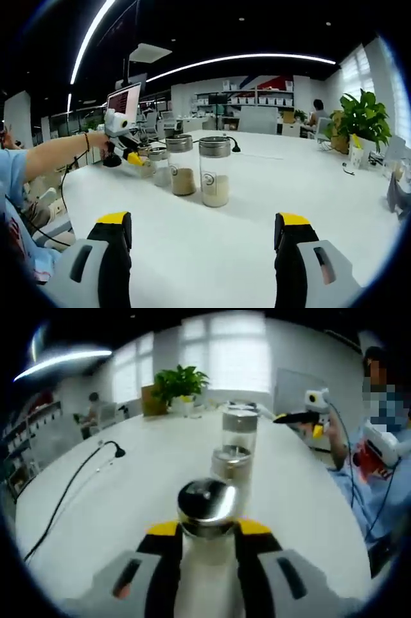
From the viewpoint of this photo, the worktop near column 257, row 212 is 216 mm away.
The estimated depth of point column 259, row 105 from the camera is 4438 mm.
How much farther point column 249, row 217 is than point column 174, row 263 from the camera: 80 mm.
